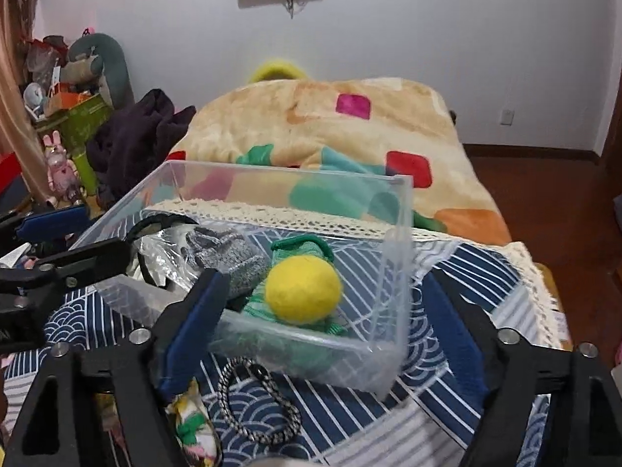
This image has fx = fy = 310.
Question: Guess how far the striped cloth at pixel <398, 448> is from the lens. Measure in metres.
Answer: 0.134

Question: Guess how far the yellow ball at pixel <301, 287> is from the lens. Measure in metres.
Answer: 0.172

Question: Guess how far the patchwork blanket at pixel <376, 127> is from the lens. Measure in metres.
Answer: 0.640

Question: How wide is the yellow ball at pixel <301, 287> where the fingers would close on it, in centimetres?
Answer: 4.5

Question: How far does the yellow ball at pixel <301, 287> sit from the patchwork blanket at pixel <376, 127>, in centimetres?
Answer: 52.6

